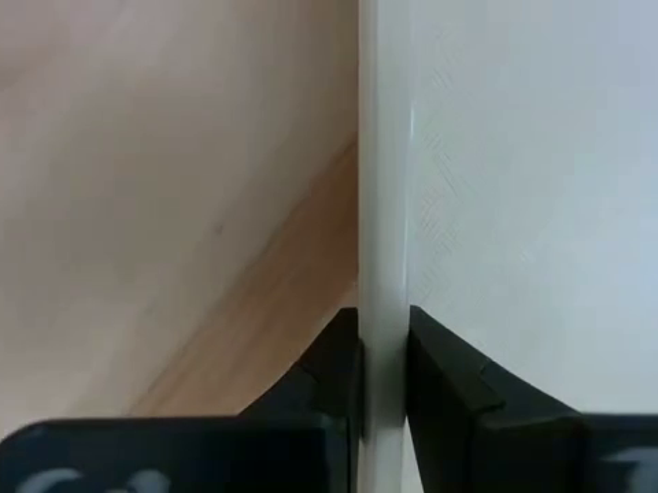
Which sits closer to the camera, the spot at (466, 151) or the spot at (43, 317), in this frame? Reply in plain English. Checking the spot at (466, 151) against the spot at (43, 317), the one with less depth is the spot at (43, 317).
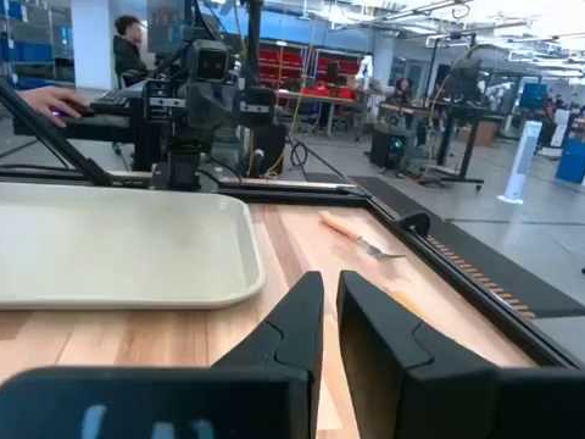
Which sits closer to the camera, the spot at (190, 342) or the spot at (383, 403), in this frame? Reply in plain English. Checking the spot at (190, 342) against the spot at (383, 403), the one with less depth is the spot at (383, 403).
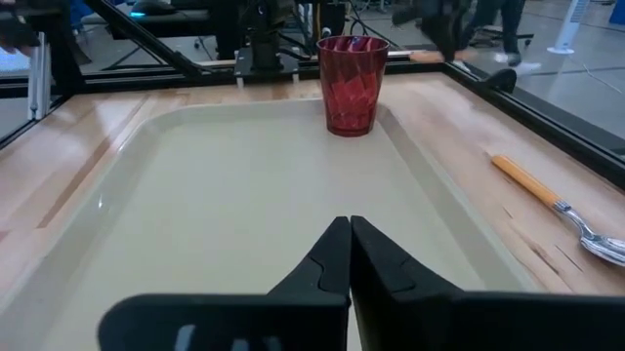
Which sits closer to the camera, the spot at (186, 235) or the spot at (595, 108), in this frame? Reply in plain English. Checking the spot at (186, 235) against the spot at (595, 108), the one with less depth is the spot at (186, 235).
